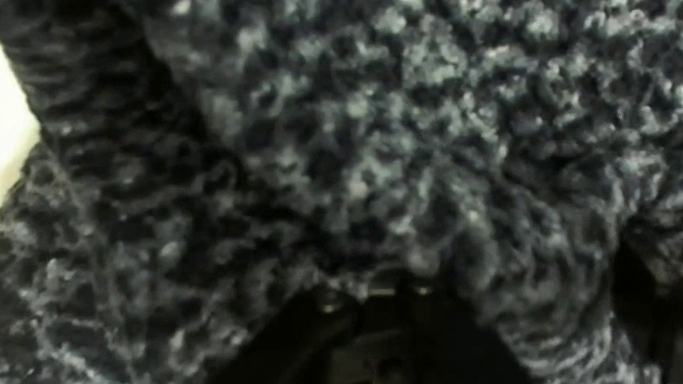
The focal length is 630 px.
Give me the range from the camera to the spot at (367, 331). No need to be exact. Answer in a sentence. -> The camera is 12 cm from the spot at (367, 331).
The spot at (78, 313) vs the spot at (594, 305): is the first one nearer the camera? Write 1 for yes and 0 for no. -> 0
Estimate the distance that separates the spot at (536, 15) and the spot at (594, 305). No need to be exact. Tell me briefly. -> ~7 cm
